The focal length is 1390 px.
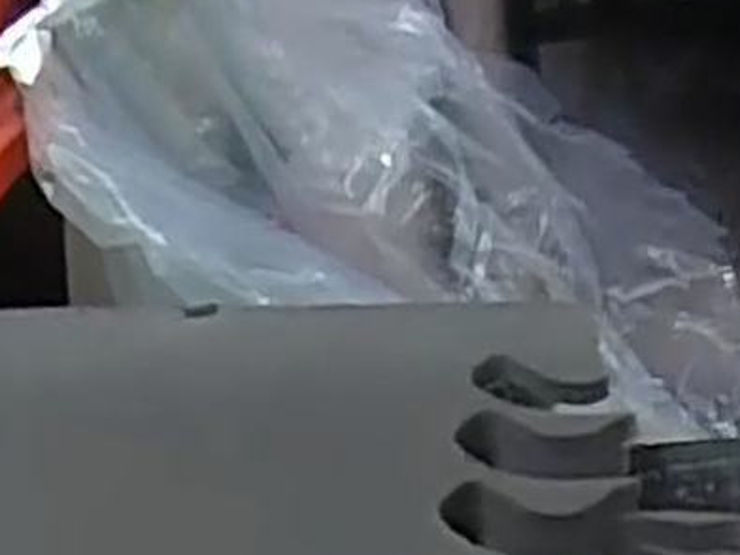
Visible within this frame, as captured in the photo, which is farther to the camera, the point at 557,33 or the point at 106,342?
the point at 557,33

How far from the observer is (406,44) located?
0.942 metres

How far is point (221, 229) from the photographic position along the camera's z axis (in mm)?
789

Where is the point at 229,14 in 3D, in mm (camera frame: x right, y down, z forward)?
(-87, -163, 866)

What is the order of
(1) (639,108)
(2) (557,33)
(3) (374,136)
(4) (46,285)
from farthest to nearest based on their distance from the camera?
(2) (557,33)
(1) (639,108)
(3) (374,136)
(4) (46,285)

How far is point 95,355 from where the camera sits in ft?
2.398

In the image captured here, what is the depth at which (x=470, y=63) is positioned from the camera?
946 mm

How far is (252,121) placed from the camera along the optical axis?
88.2cm

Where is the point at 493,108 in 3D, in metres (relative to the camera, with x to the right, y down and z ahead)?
(0.084, -0.114, 0.951)

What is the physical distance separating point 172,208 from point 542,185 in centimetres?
30.2

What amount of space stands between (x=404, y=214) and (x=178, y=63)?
0.622ft

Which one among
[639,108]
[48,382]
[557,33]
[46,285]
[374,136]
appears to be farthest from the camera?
[557,33]

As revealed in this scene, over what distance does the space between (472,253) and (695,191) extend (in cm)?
105.7

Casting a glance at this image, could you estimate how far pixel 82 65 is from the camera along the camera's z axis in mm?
775

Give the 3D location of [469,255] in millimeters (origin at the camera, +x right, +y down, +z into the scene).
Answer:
(66, -14, 938)

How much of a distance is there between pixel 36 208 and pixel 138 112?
8.3cm

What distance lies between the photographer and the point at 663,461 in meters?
0.733

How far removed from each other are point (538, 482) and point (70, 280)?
32.3cm

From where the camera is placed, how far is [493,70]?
3.140ft

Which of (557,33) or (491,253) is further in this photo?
(557,33)

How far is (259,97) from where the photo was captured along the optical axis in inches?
34.98

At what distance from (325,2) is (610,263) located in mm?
277

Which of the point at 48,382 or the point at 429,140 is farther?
the point at 429,140
